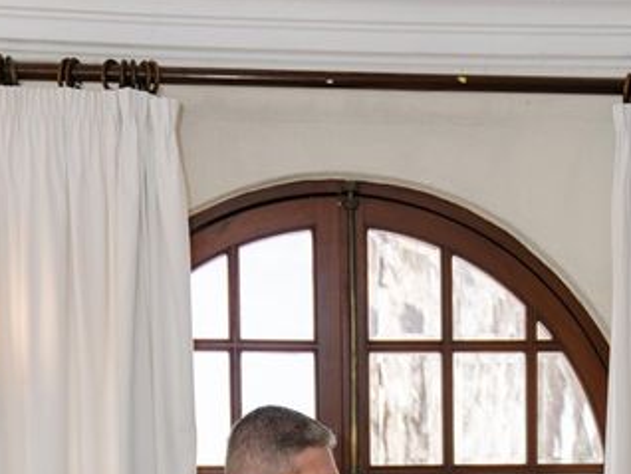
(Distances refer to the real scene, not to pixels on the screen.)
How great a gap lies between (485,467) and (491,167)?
0.90 m

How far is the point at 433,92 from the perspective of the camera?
3.84 m

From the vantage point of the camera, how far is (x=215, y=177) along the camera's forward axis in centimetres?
383

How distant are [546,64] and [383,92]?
48 cm

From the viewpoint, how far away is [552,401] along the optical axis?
3889 millimetres

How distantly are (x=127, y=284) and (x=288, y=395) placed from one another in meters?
0.60

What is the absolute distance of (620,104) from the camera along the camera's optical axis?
3738 mm

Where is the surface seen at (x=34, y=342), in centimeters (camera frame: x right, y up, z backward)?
(-76, -29, -361)

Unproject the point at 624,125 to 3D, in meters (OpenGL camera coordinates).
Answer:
(0.89, 0.32, -3.74)

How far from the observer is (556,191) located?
3.86 meters

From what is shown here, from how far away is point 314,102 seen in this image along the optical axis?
384 centimetres

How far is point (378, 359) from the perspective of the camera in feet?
12.7

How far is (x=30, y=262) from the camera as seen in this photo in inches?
143

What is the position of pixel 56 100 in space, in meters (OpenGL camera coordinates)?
(-0.71, 0.37, -3.69)

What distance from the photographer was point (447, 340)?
153 inches

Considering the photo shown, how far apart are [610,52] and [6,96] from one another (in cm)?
171

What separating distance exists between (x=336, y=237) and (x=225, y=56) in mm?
610

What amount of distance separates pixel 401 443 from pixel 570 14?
4.42ft
